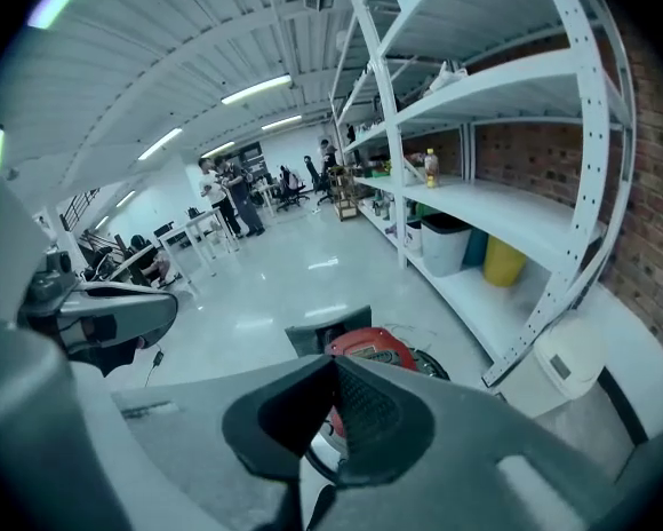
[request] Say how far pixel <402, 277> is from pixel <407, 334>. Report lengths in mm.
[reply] ~488 millimetres
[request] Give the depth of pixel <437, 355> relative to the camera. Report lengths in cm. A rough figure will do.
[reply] ~66 centimetres
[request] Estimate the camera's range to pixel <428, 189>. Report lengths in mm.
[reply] ~824 millimetres
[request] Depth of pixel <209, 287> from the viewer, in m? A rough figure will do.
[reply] ~1.77 metres
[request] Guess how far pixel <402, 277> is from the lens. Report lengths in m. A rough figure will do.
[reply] ~1.19 metres
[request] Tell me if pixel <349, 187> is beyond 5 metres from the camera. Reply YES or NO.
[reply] NO
